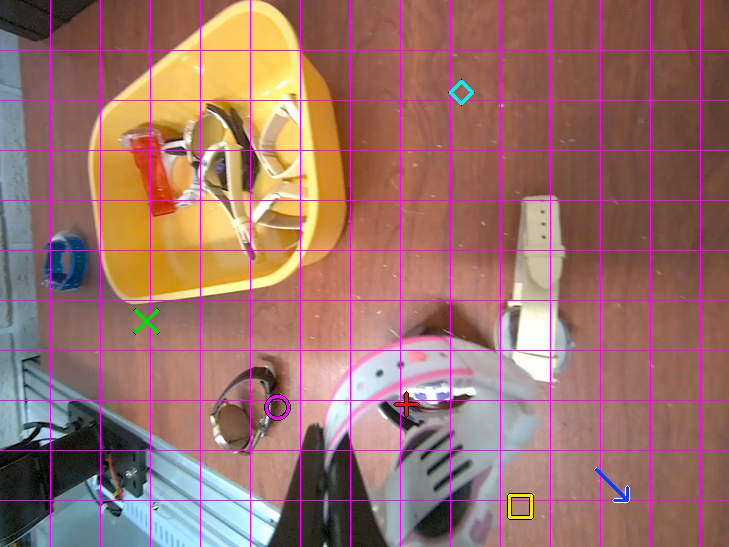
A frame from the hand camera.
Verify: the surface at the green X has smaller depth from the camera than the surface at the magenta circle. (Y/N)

N.

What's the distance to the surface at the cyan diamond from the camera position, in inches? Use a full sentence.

Measured from the camera, the surface at the cyan diamond is 7.6 inches away.

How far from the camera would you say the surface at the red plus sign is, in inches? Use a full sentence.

The depth at the surface at the red plus sign is 7.9 inches.

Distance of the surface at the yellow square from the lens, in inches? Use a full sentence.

The distance between the lens and the surface at the yellow square is 7.9 inches.

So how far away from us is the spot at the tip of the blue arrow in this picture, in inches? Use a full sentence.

In this image, the depth of the spot at the tip of the blue arrow is roughly 7.1 inches.

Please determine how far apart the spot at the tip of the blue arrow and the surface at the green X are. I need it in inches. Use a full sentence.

The distance from the spot at the tip of the blue arrow to the surface at the green X is 17.0 inches.

